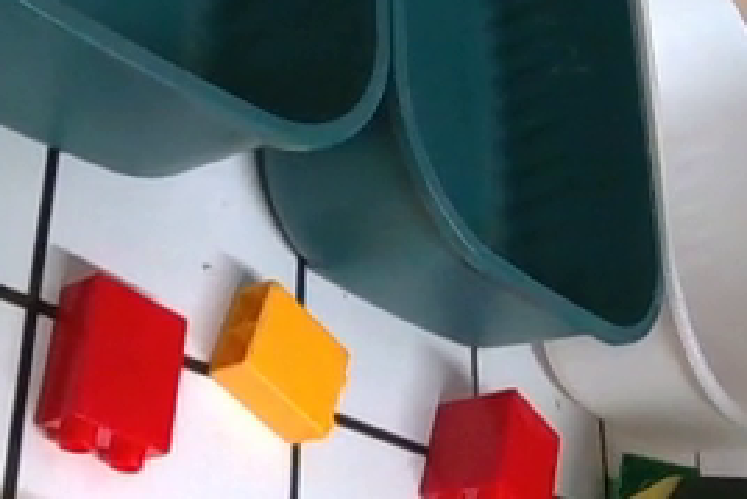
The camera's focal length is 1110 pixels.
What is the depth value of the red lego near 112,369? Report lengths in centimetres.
around 27.0 cm
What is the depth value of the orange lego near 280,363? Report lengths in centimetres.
around 31.6 cm
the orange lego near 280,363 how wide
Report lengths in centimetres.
around 4.3 cm
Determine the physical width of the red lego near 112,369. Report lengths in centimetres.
around 3.3 cm
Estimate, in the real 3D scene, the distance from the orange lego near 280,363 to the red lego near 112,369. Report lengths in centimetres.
around 6.3 cm
